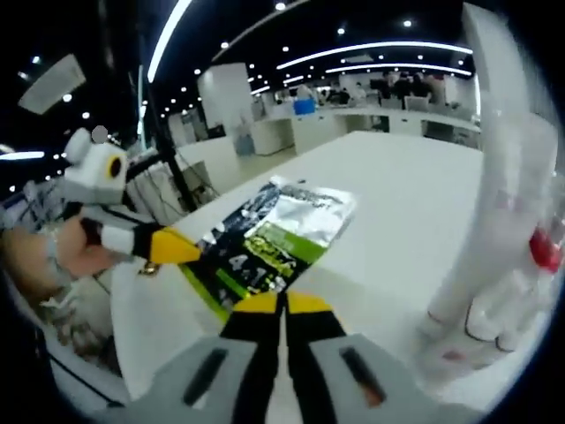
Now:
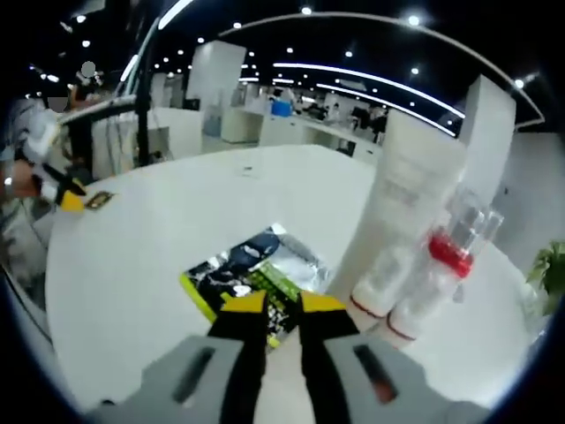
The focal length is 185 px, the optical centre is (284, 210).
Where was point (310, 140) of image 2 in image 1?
[343, 127]
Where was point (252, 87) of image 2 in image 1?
[267, 95]
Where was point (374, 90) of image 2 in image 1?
[380, 57]
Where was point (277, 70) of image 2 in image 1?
[283, 71]
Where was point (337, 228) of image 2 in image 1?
[415, 222]
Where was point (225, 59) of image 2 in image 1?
[229, 80]
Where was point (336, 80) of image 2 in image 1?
[342, 61]
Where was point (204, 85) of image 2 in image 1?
[220, 110]
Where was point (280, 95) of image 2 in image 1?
[296, 94]
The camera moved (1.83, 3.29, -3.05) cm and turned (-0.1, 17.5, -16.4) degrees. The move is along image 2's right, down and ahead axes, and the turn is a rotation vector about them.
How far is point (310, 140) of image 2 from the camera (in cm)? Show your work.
In image 1: (343, 127)
Lens distortion: too large to triangulate
Estimated depth ≈ 273.9 cm
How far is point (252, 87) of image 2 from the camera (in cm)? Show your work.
In image 1: (267, 95)
Lens distortion: too large to triangulate
Estimated depth ≈ 405.5 cm
